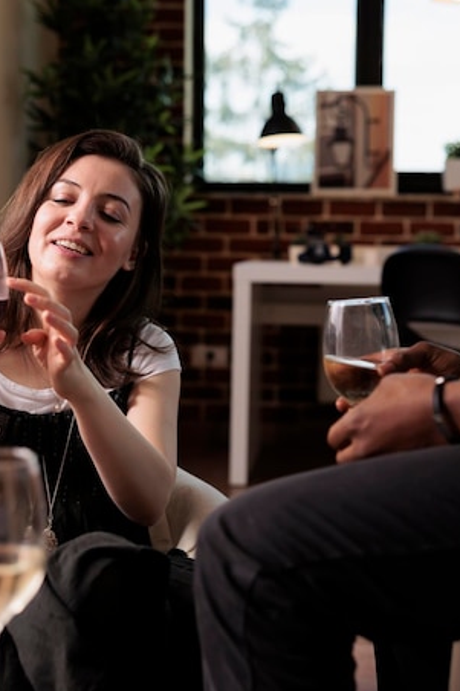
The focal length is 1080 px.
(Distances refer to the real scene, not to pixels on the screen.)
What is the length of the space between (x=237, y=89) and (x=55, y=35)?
92 centimetres

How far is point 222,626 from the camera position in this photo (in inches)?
40.7

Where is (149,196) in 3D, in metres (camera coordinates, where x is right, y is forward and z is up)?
(-0.14, 1.85, 0.26)

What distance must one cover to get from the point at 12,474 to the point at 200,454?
12.3 ft

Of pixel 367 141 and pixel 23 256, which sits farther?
pixel 367 141

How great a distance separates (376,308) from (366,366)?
0.29 ft

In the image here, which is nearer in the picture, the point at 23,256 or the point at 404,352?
the point at 404,352

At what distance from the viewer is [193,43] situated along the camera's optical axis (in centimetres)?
530

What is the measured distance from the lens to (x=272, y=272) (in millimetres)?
3816

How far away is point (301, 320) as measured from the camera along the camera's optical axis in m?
4.37

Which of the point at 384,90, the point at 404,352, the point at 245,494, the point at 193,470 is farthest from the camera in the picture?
the point at 384,90

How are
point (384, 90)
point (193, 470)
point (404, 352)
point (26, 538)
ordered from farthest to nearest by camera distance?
1. point (384, 90)
2. point (193, 470)
3. point (404, 352)
4. point (26, 538)

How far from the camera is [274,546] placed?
103 centimetres

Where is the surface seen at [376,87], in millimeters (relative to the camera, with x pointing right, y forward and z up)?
(708, 5165, 1243)

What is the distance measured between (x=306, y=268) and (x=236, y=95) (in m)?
1.79

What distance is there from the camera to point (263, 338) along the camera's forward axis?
5.32 meters

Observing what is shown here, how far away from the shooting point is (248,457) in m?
3.92

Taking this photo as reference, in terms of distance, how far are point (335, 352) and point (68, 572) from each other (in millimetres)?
406

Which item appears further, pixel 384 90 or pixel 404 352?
pixel 384 90

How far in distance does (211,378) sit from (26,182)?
3.51 m

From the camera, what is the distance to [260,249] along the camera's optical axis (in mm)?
5255

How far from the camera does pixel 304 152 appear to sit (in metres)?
5.30

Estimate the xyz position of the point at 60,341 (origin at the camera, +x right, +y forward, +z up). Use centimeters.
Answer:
(-22, 137, 0)
